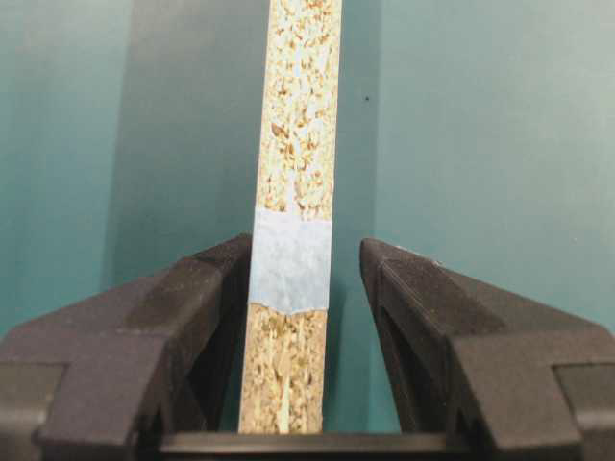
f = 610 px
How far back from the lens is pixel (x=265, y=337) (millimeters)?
77 millimeters

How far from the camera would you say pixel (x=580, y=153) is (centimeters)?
14.2 centimeters

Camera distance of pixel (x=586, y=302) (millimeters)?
137 millimeters

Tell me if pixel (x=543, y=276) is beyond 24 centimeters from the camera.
no

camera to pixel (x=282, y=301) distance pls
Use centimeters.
8.3 centimeters

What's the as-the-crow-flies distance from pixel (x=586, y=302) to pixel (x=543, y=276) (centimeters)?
1.1 centimeters

